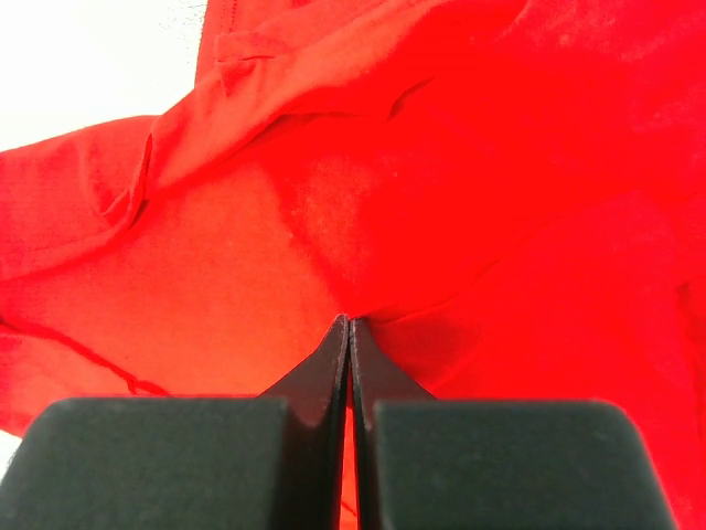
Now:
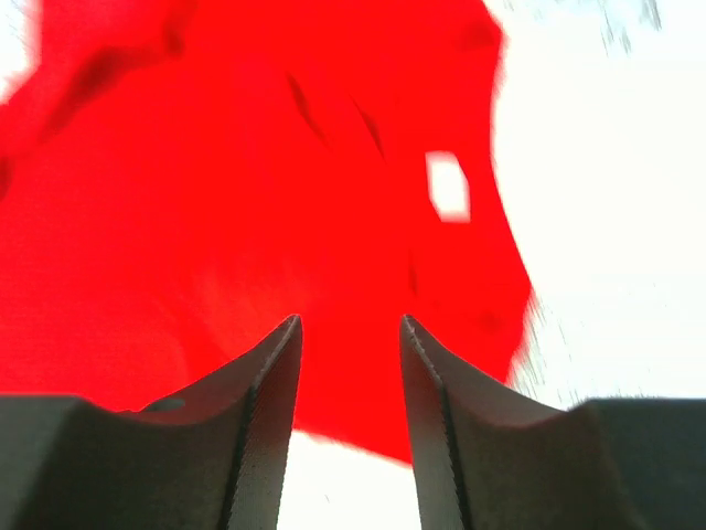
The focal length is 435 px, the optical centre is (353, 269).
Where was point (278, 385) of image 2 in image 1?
on the gripper
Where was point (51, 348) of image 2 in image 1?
hidden
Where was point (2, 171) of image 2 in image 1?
[147, 209]
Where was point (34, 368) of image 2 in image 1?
hidden
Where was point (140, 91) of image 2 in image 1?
[335, 162]
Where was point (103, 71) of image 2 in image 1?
[289, 125]
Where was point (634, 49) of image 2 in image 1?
out of view
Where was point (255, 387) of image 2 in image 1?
on the gripper
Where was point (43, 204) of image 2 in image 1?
[188, 259]
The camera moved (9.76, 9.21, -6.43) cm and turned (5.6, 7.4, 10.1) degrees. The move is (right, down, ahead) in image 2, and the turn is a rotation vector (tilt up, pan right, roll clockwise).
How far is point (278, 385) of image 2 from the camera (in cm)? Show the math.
Match in image 1: it moves with the camera, so can't triangulate
Depth ≈ 10.1 cm
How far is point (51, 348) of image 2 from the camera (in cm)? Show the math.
Match in image 1: hidden, so can't triangulate
Depth ≈ 34.4 cm
